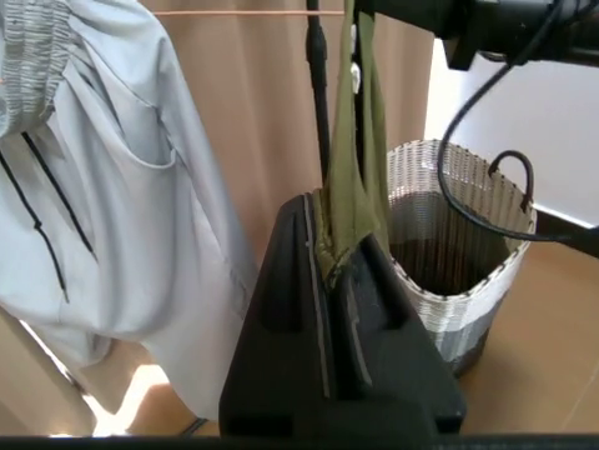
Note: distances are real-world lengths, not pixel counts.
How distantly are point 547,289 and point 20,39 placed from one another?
1.448 metres

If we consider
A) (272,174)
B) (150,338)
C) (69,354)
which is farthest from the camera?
(272,174)

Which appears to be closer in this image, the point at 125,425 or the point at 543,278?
the point at 125,425

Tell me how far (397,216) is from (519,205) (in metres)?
0.285

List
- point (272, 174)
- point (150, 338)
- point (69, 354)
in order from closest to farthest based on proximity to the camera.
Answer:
point (150, 338) → point (69, 354) → point (272, 174)

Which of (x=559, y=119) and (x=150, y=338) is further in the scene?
(x=559, y=119)

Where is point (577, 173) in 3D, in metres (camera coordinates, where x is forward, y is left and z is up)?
(1.299, -0.873, 0.164)

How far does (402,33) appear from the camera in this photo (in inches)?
44.06

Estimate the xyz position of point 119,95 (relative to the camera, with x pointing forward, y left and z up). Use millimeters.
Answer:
(298, 135, 97)

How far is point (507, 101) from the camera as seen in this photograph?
1344mm

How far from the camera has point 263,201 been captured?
40.37 inches

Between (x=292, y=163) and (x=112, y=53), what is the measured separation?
756 millimetres

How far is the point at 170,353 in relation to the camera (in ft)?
1.566

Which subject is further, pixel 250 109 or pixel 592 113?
pixel 592 113

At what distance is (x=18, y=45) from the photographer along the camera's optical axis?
0.871 feet

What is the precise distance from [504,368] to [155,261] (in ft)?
3.484

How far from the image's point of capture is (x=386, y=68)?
44.88 inches

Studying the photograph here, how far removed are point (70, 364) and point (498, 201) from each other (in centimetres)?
103.8

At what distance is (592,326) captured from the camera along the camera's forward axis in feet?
3.883

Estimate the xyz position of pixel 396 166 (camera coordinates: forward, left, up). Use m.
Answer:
(1.004, -0.236, 0.143)

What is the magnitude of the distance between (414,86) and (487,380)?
86.8 cm

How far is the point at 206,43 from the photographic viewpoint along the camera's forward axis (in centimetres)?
76.5

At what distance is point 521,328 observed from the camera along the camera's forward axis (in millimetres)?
1196
